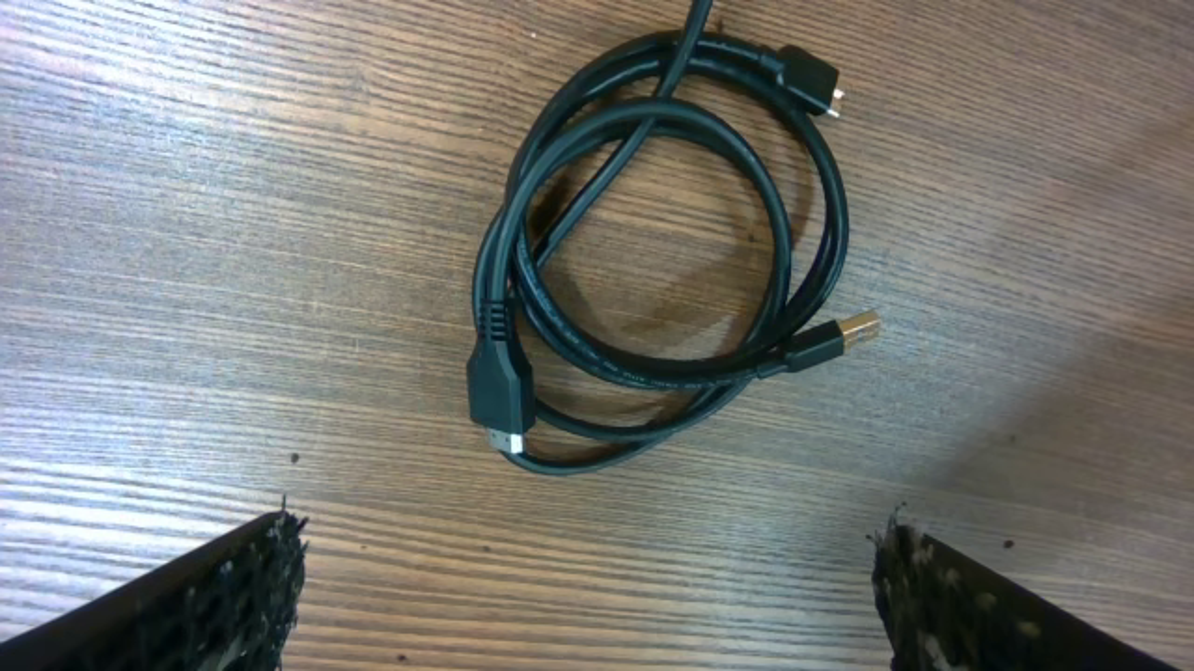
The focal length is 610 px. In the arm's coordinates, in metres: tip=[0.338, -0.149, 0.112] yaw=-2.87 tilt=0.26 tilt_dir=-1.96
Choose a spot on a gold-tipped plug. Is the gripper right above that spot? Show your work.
Gold-tipped plug: at (860, 327)
Spot straight below the gripper: (538, 345)
Error right in the image ≈ 0.098 m
Error up in the image ≈ 0.014 m
Image right, in the arm's axes = (cos(yaw), sin(yaw)) = (cos(-2.87), sin(-2.87)) = (-0.963, -0.268)
Image up, in the arm's axes = (-sin(yaw), cos(yaw)) = (0.268, -0.963)
Move = error right × image right + error up × image up = 0.098 × (-0.963, -0.268) + 0.014 × (0.268, -0.963) = (-0.091, -0.040) m
New position = tip + move = (0.338, -0.149) + (-0.091, -0.040) = (0.247, -0.189) m
Length of the move = √((-0.091)² + (-0.040)²) = 0.099 m
Lined up (within 0.02 m)? 0.099 ≥ 0.02, so no
